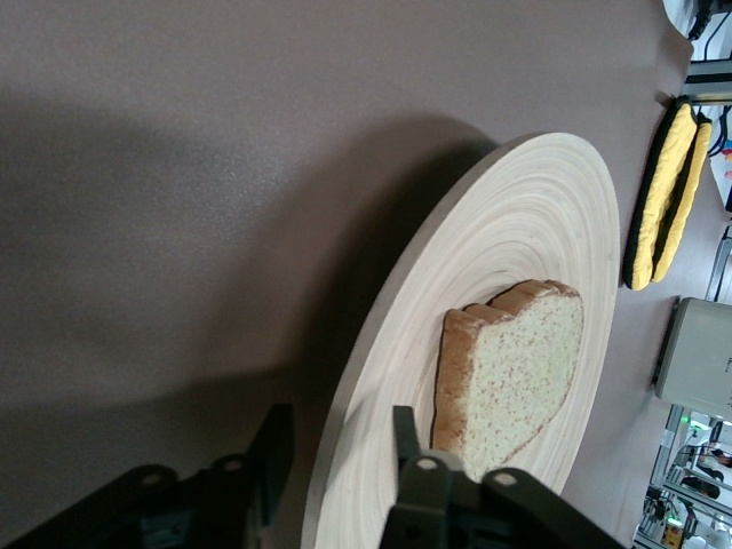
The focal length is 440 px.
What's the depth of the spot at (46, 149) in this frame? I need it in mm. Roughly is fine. 104
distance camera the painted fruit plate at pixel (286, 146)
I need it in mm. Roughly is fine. Not in the image
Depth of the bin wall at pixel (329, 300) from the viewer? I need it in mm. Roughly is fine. Not found
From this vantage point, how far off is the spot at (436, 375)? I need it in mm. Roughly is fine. 231
